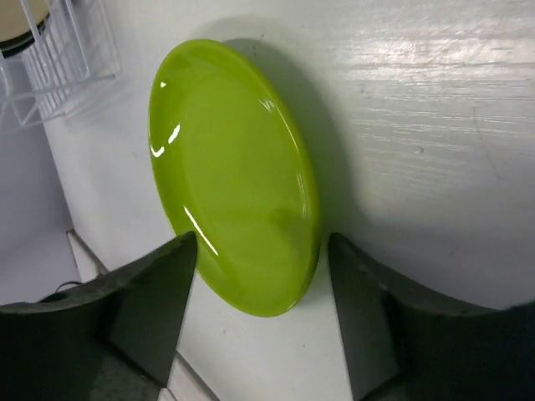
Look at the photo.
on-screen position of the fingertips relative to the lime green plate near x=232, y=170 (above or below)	Below.
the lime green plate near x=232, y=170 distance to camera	0.19 m.
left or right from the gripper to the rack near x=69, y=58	Left.
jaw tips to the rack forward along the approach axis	0.26 m.
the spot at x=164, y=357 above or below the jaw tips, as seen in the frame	Below.
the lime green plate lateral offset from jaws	Left by 0.02 m.
